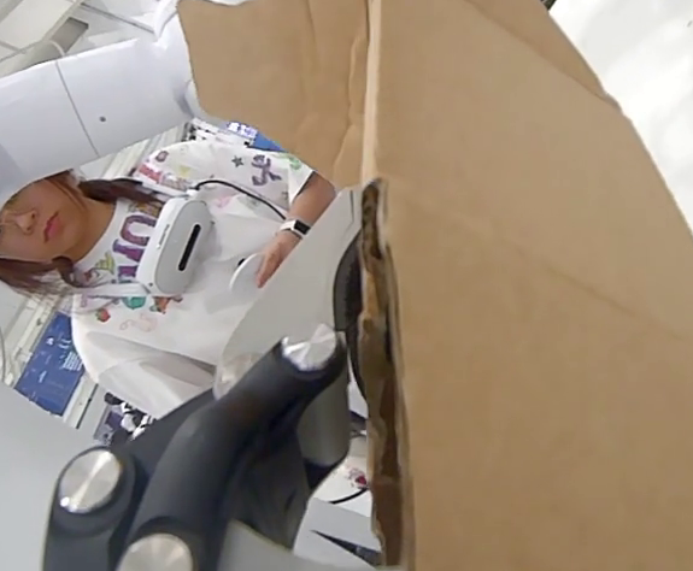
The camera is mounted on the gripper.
How far away from the viewer does the point at 591,353 sit, in mm? Roughly is fine. Just the number.
=> 77
How long would a straight line from the point at 306,339 to the point at 634,408 be, in mm? Roughly is fine. Just the number.
=> 47
How much further away from here is the point at 582,98 than the point at 634,408, in mm? Roughly is fine. Just the number.
=> 41
Compute the depth of the point at 97,555 in camera coordinates. Measure in mm. Roughly is fine. Just the number.
=> 71
Camera-to-point at 306,339 range, in mm? Roughly is fine. Just the number.
=> 89
Let me know the depth of the point at 547,394. Measure in mm. Roughly is fine. Just the number.
=> 70
